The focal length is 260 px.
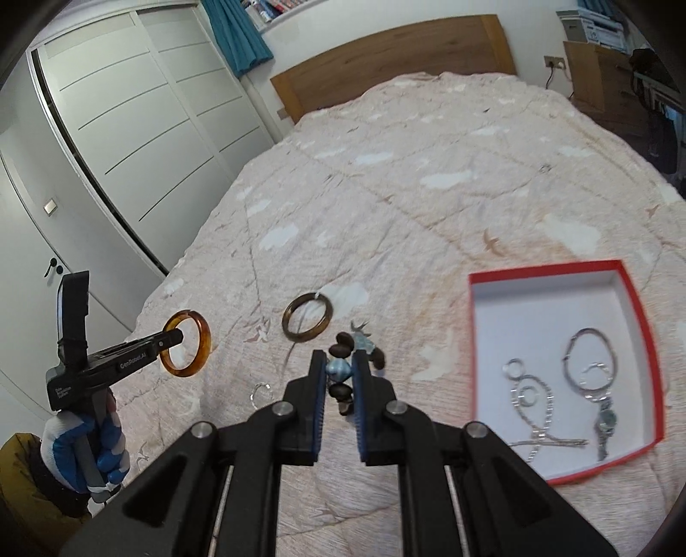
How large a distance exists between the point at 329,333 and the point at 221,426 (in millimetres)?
200

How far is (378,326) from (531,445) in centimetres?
20.8

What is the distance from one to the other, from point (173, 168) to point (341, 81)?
114.8 centimetres

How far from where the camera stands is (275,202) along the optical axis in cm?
70.5

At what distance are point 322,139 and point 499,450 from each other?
1162 mm

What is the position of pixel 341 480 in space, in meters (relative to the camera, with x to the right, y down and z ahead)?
(0.002, 0.180, 0.201)

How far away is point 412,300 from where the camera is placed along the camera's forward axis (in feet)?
0.97

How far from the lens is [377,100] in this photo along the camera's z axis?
3.357 feet

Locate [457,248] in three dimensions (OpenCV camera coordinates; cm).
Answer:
(15.7, -5.4, 32.3)

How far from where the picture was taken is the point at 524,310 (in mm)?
229

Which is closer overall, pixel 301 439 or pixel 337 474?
pixel 301 439

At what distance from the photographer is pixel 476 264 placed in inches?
11.55

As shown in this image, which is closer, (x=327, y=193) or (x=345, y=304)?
(x=345, y=304)

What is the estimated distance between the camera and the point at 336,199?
0.56m

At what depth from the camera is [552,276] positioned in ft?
0.70

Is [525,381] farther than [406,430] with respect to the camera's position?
Yes

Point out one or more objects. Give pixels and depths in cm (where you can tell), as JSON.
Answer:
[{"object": "red box", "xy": [476, 343], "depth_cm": 23.5}, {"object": "amber bangle", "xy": [202, 343]}, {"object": "small silver ring", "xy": [262, 393]}, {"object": "dark brown bangle", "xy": [307, 317]}]

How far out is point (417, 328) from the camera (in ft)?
0.89
